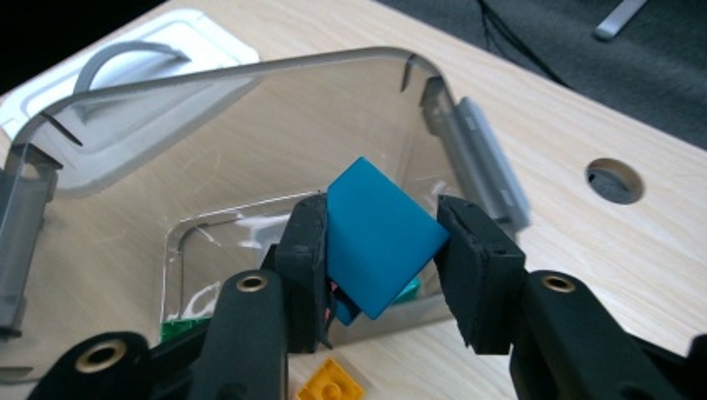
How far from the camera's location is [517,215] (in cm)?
17.8

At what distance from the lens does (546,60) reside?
1328 millimetres

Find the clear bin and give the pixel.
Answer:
(252,109)

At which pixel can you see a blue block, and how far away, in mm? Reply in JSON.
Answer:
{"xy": [379, 239], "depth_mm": 91}

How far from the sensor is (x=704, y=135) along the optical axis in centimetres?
115.5

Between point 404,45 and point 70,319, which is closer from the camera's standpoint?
point 70,319

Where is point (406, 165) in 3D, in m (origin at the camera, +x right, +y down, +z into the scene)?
(0.040, -0.026, 0.273)

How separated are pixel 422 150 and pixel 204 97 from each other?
142 mm

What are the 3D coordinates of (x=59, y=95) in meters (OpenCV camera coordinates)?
(-0.306, -0.108, 0.374)

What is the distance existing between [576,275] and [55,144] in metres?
0.364

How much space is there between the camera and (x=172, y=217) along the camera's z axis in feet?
1.016

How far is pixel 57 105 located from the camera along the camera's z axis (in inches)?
7.98

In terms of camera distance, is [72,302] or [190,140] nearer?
[190,140]

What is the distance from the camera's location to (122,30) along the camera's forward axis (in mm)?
439

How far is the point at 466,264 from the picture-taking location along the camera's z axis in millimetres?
79

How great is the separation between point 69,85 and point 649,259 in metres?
0.573

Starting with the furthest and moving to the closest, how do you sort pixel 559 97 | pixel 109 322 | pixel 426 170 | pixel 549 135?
pixel 559 97
pixel 549 135
pixel 109 322
pixel 426 170

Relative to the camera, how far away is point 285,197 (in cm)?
31.9

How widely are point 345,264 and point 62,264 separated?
0.313 meters
